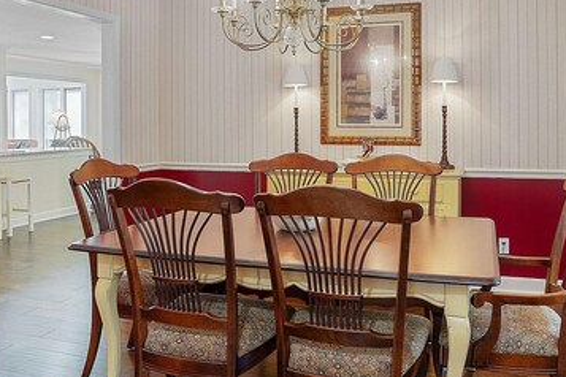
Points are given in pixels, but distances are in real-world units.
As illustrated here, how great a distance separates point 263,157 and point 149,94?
1146 millimetres

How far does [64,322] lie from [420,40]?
308 cm

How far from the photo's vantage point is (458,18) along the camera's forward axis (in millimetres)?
3902

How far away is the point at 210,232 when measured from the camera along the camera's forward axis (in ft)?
8.04

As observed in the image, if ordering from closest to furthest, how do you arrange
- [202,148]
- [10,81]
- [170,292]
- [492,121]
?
1. [170,292]
2. [492,121]
3. [202,148]
4. [10,81]

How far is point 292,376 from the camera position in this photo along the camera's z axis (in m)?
1.95

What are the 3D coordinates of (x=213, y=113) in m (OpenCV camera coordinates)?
(-0.59, -0.65, 4.72)

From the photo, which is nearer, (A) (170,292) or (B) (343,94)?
(A) (170,292)

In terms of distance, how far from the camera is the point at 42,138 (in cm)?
1002

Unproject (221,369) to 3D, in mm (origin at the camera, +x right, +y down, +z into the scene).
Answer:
(-212, 629, 2028)

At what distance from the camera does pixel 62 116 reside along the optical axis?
32.0 feet

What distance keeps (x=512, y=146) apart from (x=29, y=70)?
8.07 meters

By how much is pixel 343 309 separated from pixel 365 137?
8.27ft

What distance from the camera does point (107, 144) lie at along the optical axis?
14.6ft

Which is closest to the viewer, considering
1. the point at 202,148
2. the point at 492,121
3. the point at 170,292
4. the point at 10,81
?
the point at 170,292

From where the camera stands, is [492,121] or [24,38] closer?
[492,121]

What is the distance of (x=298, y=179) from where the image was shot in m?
3.24

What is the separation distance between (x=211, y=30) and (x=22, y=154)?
10.3ft

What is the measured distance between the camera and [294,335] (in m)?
1.93

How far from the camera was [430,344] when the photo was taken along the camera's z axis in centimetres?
250

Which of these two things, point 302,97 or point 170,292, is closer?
point 170,292

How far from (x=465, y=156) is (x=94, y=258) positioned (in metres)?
2.68

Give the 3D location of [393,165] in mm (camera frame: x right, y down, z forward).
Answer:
(594, -125, 2905)
